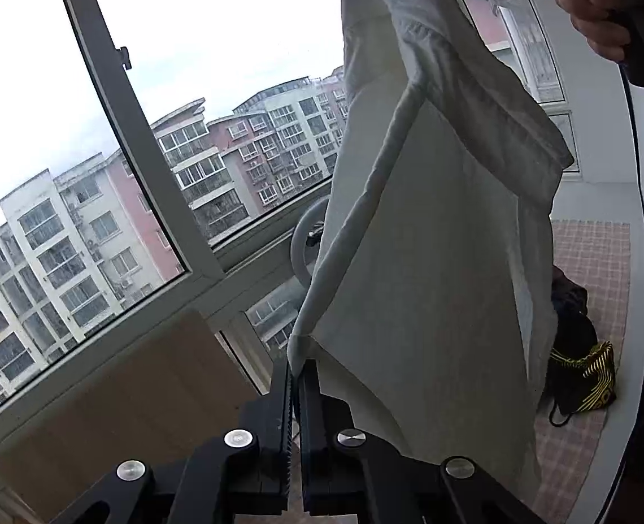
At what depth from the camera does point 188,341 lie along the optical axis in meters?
0.58

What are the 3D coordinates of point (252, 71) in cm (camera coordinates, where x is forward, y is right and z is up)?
(70.6, -15.2, 43.9)

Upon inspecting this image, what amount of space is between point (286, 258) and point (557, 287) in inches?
24.68

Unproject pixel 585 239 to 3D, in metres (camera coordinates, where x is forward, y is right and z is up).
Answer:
(0.986, 0.945, 0.092)

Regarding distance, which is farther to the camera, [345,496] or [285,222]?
[285,222]

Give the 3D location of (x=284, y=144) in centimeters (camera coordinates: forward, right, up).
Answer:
(78.1, -8.3, 27.3)

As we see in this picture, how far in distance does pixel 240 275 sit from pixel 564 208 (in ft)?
4.43

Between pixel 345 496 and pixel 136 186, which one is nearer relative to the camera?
pixel 345 496

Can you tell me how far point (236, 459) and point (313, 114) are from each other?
874mm

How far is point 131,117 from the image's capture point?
50.1 centimetres

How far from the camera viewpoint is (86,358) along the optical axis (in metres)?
0.47

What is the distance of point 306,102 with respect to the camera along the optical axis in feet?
2.68

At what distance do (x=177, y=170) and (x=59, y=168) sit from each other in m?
0.23

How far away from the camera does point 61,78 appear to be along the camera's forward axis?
421 mm

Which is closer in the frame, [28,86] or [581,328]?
[28,86]

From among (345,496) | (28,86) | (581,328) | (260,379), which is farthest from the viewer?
(260,379)

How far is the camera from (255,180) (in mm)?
735

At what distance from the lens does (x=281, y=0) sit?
29.30 inches

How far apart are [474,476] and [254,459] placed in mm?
51

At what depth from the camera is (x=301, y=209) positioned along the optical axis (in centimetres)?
79.2

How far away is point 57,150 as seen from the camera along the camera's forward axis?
439 millimetres

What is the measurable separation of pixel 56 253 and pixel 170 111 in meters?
0.34

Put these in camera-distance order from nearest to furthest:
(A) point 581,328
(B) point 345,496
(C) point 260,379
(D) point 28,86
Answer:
1. (B) point 345,496
2. (D) point 28,86
3. (A) point 581,328
4. (C) point 260,379
